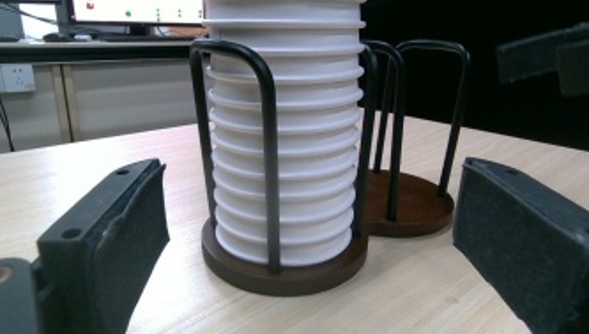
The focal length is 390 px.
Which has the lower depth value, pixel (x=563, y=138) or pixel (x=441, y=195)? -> pixel (x=441, y=195)
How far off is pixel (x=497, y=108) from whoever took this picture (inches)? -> 32.2
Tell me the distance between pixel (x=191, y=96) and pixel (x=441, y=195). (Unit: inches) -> 58.4
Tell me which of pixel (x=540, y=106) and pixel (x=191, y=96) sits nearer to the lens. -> pixel (x=540, y=106)
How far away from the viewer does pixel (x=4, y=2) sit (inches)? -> 56.1
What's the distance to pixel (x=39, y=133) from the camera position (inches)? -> 51.6
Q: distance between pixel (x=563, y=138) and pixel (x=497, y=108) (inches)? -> 5.1
